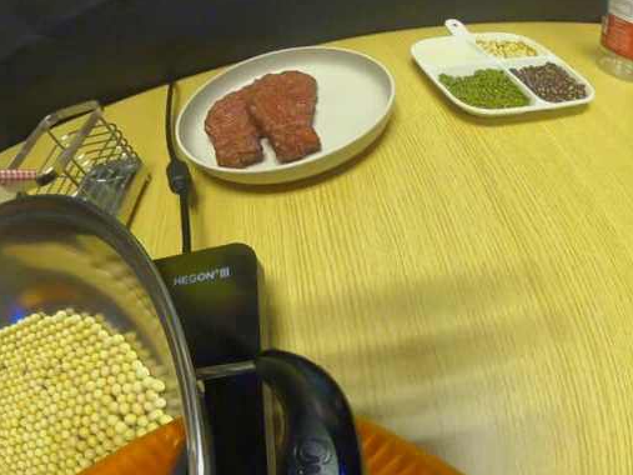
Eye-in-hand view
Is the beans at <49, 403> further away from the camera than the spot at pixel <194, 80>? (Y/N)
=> N.
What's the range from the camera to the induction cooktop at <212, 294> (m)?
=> About 0.193 m.
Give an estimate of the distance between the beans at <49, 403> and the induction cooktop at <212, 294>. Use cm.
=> About 11.3 cm.
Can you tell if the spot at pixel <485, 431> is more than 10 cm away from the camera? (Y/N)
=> Y.
